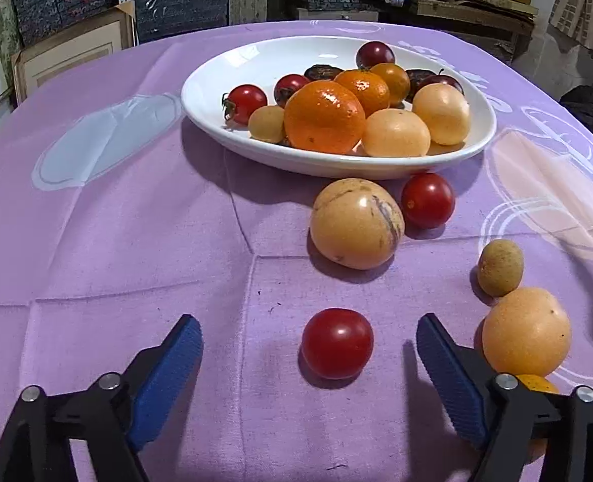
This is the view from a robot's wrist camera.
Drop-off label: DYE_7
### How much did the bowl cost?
I can't tell its price from the photo.

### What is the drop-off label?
DYE_7

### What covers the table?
A purple tablecloth

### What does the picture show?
A gripper reaches toward a small red tomato-like item on a purple cloth, with other round produce nearby and in a white bowl.

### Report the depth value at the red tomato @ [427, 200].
0.150 metres.

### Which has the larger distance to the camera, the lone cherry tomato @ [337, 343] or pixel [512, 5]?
Pixel [512, 5].

